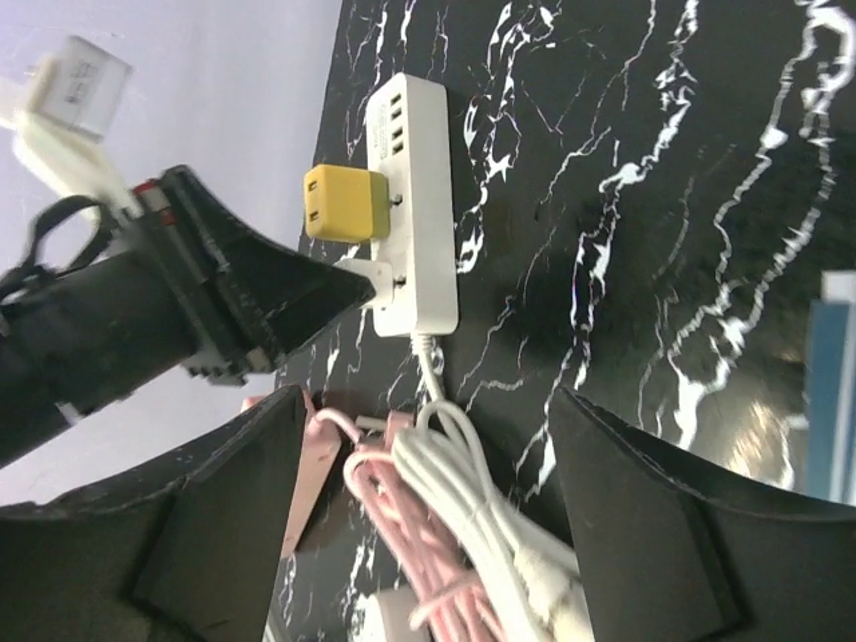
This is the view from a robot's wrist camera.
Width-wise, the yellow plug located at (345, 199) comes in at 5.0 cm.
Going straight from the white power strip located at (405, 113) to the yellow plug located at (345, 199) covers 6.5 cm.
